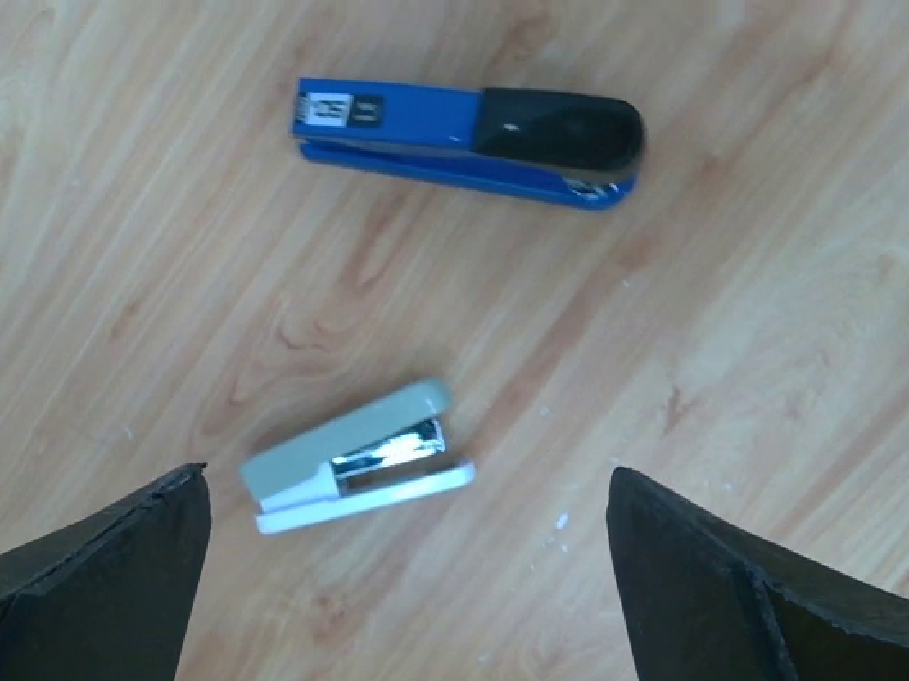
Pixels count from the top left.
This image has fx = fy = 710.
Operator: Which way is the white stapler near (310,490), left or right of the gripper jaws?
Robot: left
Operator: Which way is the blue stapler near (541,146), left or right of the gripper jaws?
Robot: right
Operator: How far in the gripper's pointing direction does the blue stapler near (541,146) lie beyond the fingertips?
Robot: 6.4 inches
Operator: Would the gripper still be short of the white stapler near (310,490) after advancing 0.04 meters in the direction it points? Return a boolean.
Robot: true
